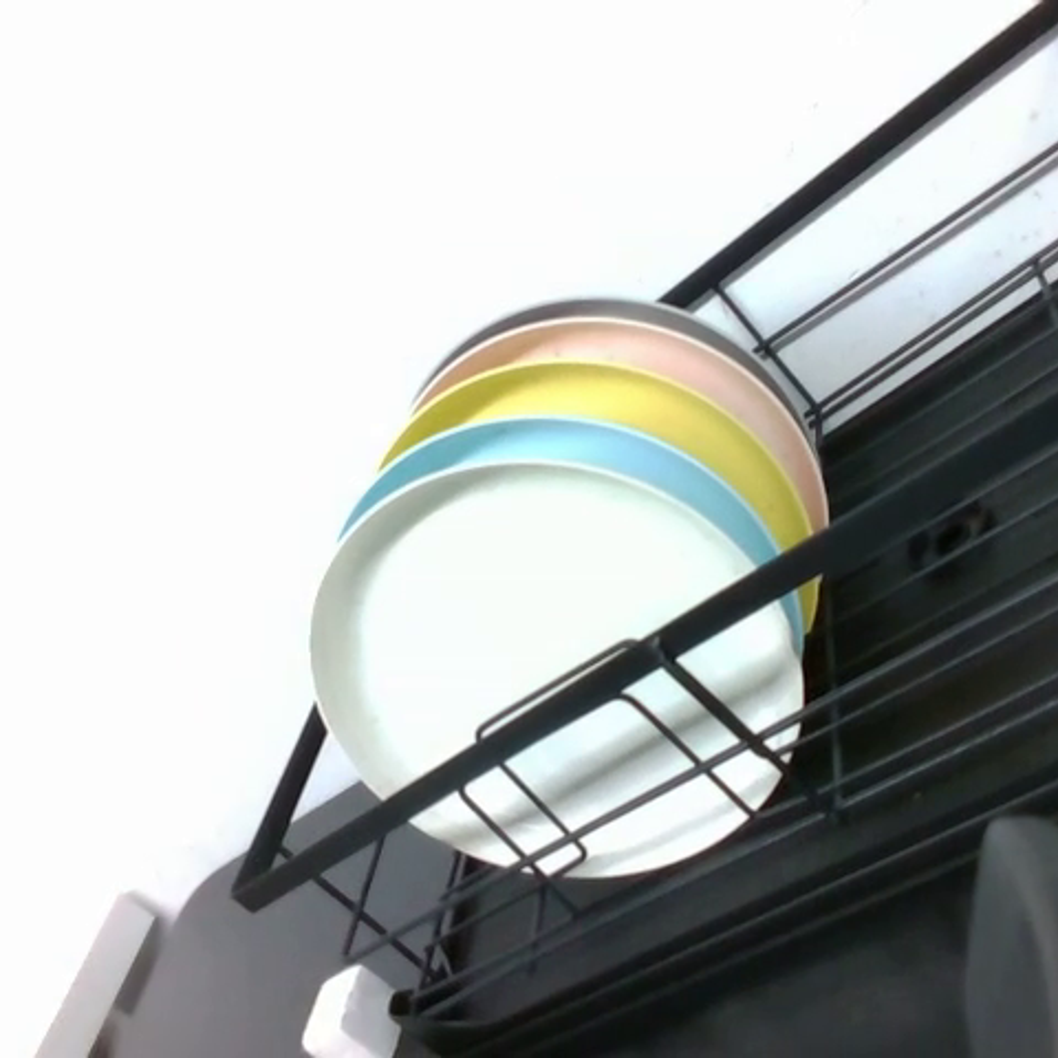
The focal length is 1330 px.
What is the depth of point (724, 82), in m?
0.594
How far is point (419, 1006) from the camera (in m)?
0.571
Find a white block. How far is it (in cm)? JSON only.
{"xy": [349, 1026], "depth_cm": 59.8}
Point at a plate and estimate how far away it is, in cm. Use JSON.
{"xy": [490, 578], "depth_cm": 49.3}
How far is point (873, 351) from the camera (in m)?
0.682
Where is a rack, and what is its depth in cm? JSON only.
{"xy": [1034, 560], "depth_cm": 52.1}
